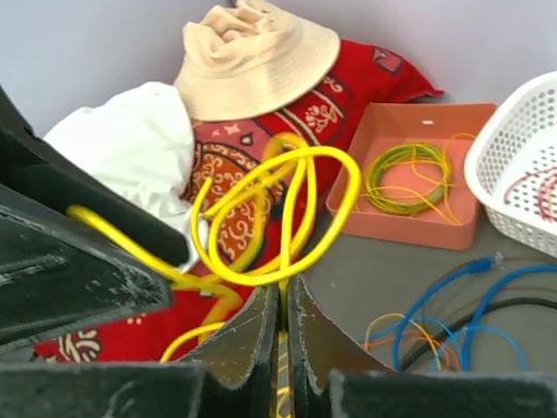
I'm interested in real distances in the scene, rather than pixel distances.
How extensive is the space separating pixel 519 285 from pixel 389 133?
307 mm

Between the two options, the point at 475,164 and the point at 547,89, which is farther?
the point at 547,89

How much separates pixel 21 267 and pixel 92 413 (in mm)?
128

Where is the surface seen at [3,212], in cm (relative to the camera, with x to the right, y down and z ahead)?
(-8.3, 0.1, 13.3)

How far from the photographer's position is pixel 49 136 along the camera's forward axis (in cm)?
52.9

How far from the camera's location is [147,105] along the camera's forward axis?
573 millimetres

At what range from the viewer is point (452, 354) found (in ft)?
1.471

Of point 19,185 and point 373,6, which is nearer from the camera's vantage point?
point 19,185

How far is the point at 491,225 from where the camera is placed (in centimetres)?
52.4

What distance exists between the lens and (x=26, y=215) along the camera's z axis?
0.443ft

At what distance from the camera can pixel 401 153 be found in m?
0.639

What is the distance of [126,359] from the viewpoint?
1.585ft

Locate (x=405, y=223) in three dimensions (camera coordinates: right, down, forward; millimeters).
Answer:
(155, 18, 519)

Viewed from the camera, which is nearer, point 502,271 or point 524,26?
point 502,271

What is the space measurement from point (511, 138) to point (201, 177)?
0.404m

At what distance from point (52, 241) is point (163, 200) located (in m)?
0.374

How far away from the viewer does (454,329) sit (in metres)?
0.463

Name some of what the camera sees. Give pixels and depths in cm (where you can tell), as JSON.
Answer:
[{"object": "orange tray", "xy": [411, 193], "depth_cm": 59.7}, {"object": "yellow cable", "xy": [287, 222]}]
